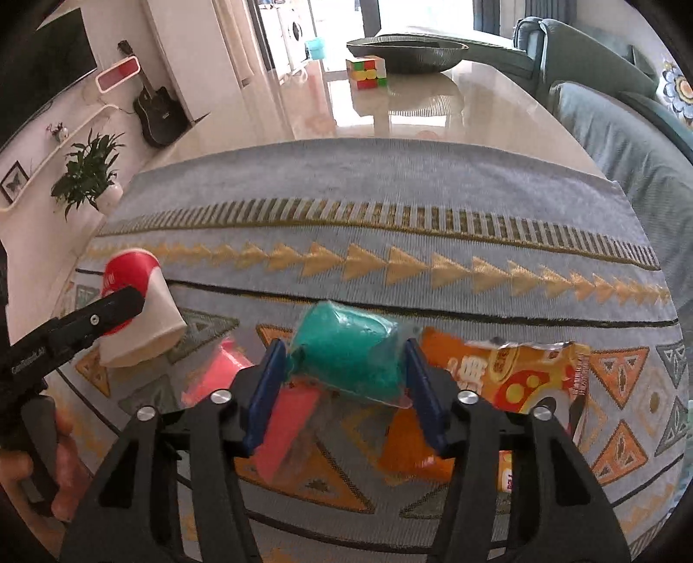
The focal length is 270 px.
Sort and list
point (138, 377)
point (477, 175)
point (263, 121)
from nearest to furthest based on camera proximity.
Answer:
point (138, 377), point (477, 175), point (263, 121)

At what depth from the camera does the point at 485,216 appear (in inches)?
6.92

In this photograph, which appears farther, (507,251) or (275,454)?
(507,251)

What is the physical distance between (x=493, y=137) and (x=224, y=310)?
1.053 ft

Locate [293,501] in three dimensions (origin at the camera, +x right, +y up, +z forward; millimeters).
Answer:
(-26, -108, 96)

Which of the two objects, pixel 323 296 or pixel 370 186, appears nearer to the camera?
pixel 323 296

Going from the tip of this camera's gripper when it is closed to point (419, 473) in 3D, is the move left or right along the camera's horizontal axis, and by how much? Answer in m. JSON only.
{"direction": "right", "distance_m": 0.031}

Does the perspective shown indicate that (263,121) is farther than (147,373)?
Yes

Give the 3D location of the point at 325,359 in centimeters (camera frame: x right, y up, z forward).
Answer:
(-0.9, -3.3, 11.0)

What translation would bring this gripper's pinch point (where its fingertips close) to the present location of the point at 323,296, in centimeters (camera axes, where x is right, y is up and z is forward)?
(-1.5, 2.7, 2.8)

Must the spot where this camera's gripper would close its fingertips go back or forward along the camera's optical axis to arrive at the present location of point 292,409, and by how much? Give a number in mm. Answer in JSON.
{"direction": "back", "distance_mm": 19}

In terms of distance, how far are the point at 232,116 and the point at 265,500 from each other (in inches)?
20.63

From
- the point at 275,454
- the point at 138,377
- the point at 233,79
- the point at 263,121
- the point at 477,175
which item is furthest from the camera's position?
the point at 233,79

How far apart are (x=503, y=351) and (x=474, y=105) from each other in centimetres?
36.6

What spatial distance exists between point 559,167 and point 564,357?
23.0 centimetres

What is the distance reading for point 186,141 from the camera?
365 mm

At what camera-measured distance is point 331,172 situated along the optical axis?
224mm

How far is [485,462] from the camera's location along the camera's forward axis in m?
0.05

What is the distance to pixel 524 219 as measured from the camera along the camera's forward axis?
0.560 ft

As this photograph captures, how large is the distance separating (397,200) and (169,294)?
17.6 centimetres

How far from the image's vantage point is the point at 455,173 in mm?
206

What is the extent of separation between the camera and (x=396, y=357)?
0.353ft

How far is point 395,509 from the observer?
89 millimetres

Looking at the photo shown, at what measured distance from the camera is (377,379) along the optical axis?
0.343 ft

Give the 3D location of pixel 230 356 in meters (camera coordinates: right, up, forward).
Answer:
(-0.057, -0.037, 0.120)

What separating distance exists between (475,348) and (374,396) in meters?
0.06

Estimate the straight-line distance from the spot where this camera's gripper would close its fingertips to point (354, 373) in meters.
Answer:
0.02
